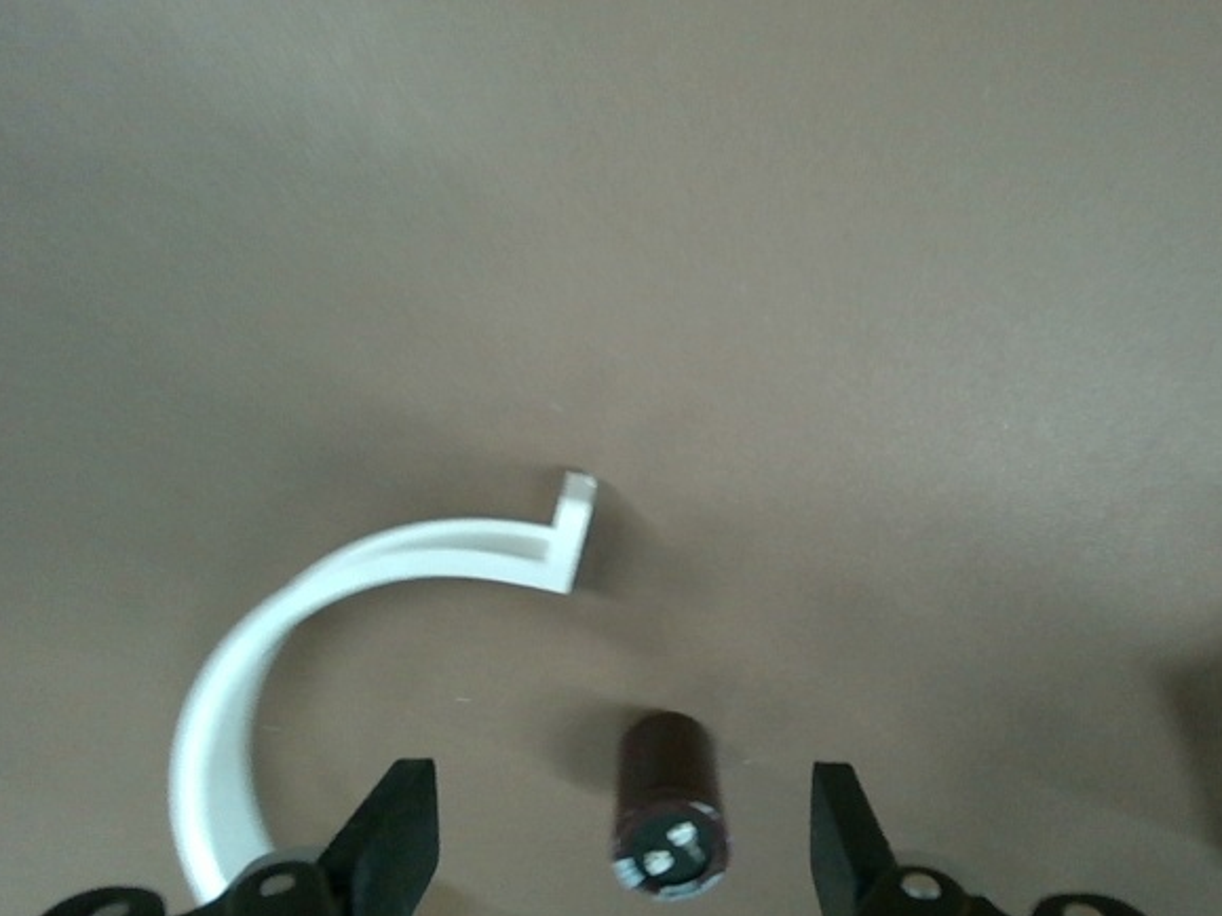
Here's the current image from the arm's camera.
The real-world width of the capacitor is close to 28 mm.
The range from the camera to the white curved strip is 211 mm.
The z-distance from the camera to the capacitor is 200 mm.
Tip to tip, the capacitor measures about 53 mm.
